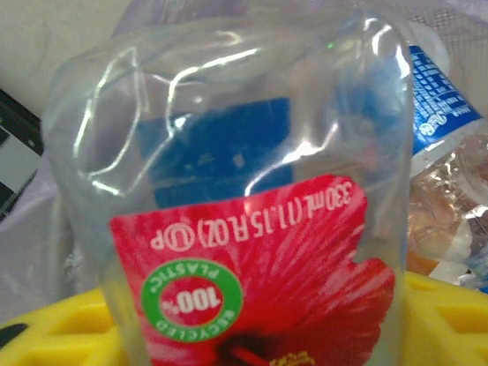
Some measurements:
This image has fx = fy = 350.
the red label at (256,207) separation from fingertips - 4.7 cm
